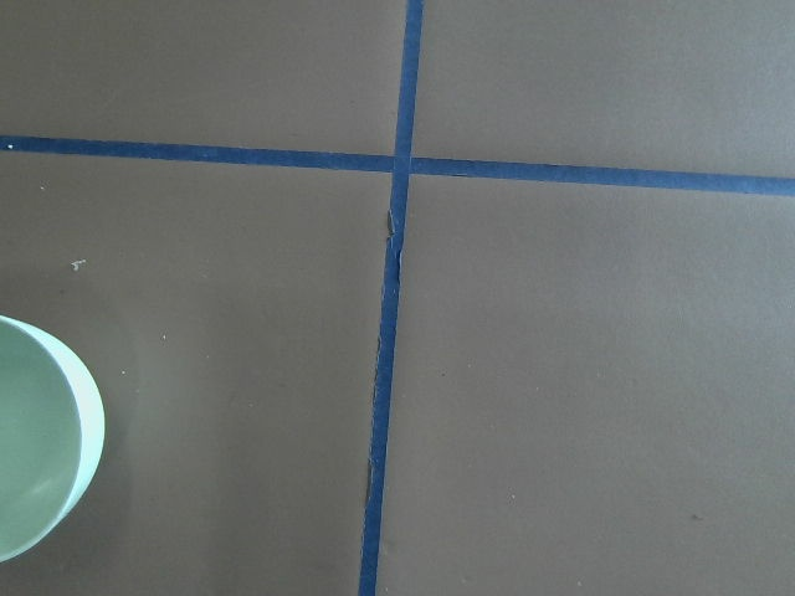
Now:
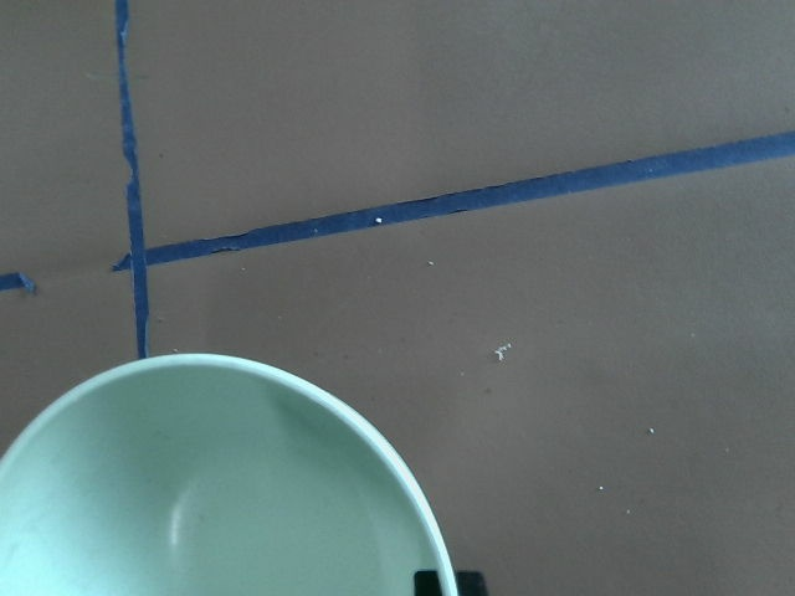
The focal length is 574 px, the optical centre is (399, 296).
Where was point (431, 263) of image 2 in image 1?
[42, 188]
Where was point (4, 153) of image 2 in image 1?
out of view
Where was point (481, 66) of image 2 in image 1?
[110, 48]
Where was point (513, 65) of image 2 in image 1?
[132, 54]
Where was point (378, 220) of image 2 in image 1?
[9, 146]
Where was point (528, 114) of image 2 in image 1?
[134, 93]
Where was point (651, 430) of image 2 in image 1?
[163, 336]
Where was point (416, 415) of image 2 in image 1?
[7, 301]
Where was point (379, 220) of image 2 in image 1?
[10, 146]
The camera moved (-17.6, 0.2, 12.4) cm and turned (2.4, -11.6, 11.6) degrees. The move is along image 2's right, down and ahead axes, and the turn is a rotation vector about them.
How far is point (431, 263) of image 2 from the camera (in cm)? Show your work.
In image 1: (42, 188)
Lens distortion: small
Corrected for the turn = (42, 188) rotated by (-2.4, 11.6, -11.6) degrees = (177, 277)
Shift in x = 177 − 431 = -254 px
Pixels from centre = 177 − 399 = -222 px
Depth = (focal length × move right − pixels from centre × move ahead) / shift = (574 × (-17.6) − (-222) × 12.4) / (-254) = (-10102.4 − (-2752.8)) / (-254) = -7349.6 / (-254) = 28.9 cm
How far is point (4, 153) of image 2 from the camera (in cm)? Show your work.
In image 1: out of view, so can't triangulate
Depth by eye ≈ 37.0 cm
